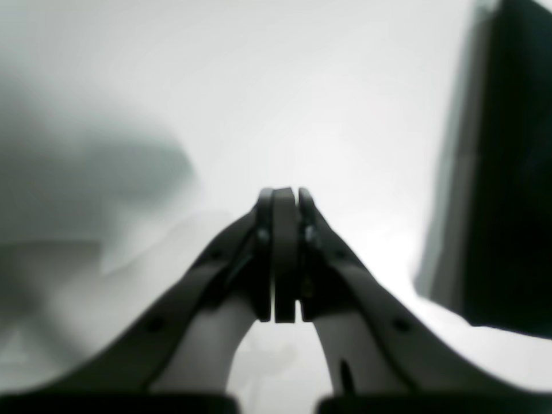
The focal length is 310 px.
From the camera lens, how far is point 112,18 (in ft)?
0.510

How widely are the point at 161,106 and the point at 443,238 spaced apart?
17.2cm

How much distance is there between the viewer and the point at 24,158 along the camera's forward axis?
0.153 m

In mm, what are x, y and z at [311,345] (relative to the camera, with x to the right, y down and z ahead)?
(20, 76, 170)

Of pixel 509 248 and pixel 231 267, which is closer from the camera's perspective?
pixel 231 267

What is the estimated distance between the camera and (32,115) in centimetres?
15.2

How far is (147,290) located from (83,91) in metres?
0.104

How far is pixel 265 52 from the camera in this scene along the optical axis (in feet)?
0.548

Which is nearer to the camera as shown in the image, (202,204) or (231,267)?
(231,267)

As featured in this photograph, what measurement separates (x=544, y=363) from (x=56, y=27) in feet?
1.091

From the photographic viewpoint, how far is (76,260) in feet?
0.515

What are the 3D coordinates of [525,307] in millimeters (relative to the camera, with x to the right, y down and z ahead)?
(153, 62, 187)

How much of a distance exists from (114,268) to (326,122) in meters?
0.135

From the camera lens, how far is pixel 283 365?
0.168 m

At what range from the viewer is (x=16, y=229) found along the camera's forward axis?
6.08 inches

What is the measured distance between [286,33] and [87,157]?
0.121 m

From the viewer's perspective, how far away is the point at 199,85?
0.536ft

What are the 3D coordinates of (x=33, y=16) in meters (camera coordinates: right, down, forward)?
(-0.117, -0.092, 0.151)

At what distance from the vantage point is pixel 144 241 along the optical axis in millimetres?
160

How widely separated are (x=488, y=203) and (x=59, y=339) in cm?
24.7
